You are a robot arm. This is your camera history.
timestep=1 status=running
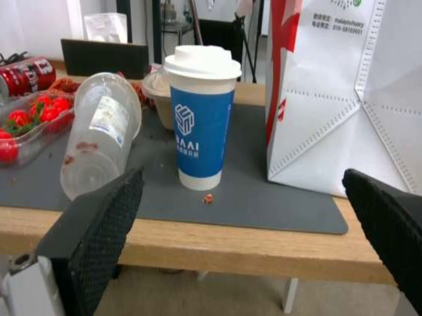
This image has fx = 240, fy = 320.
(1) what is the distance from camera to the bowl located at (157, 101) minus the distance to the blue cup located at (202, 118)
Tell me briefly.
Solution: The bowl located at (157, 101) sits 14.5 cm further back.
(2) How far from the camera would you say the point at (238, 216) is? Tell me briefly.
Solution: I'd say 27.2 cm.
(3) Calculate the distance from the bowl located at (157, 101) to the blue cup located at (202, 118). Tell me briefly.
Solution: I get 17.0 cm.
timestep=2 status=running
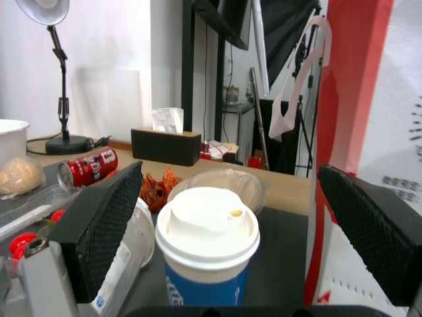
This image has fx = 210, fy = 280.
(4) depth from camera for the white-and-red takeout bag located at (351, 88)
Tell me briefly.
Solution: I'd say 15.9 cm.
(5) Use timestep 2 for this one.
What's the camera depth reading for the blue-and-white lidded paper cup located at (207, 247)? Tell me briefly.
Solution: Somewhere near 15.4 cm.
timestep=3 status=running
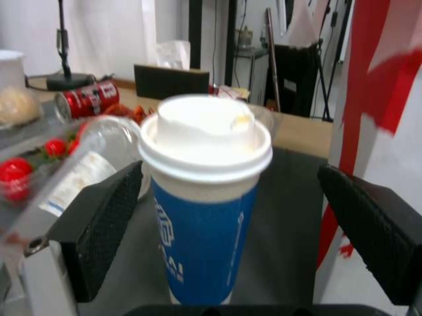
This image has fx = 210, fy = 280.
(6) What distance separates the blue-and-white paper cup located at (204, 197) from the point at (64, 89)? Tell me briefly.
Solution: Estimated: 78.5 cm.
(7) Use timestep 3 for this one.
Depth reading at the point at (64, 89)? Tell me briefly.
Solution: It's 70.5 cm away.
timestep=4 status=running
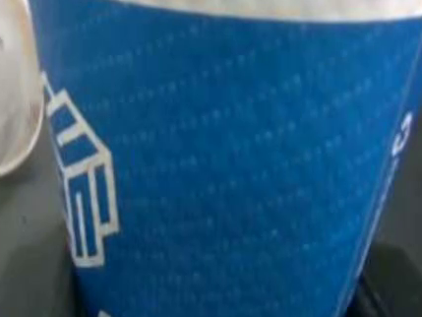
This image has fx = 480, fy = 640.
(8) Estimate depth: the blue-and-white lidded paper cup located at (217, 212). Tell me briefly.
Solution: About 6.9 cm from the camera.
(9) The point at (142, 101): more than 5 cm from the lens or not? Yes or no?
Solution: Yes
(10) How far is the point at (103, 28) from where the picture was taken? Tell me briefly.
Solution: It's roughly 6.3 cm from the lens.
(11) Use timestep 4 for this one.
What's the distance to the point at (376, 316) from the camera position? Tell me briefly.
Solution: That's 9.4 cm.
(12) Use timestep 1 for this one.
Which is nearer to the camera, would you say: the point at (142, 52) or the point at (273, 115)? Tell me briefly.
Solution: That's the point at (273, 115).
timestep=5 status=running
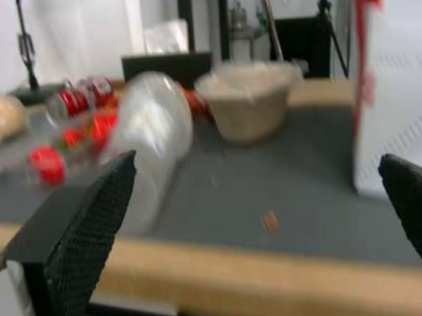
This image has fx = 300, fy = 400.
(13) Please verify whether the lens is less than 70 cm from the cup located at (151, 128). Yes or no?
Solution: Yes
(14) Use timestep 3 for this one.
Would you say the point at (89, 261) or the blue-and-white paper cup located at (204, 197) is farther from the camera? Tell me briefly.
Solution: The blue-and-white paper cup located at (204, 197), it's more distant.
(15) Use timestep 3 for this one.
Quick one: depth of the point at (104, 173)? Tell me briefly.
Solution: 20.5 cm.
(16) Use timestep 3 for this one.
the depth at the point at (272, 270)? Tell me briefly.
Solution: Maybe 21.5 cm.
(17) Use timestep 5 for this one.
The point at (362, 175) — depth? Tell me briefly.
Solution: About 27.3 cm.
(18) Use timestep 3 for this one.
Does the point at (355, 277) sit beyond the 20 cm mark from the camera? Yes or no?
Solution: No
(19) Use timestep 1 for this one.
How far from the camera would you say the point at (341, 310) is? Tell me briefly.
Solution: The depth is 109.5 cm.
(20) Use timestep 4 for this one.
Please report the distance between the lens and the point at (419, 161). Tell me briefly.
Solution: It's about 28.1 cm away.
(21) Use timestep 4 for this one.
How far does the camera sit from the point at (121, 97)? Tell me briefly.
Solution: Around 6.6 cm.
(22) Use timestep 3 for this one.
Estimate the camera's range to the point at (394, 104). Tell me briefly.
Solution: 10.8 cm, roughly.
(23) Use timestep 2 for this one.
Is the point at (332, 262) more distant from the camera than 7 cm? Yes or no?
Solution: Yes
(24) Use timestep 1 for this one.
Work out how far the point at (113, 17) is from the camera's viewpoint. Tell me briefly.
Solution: Roughly 74.9 cm.
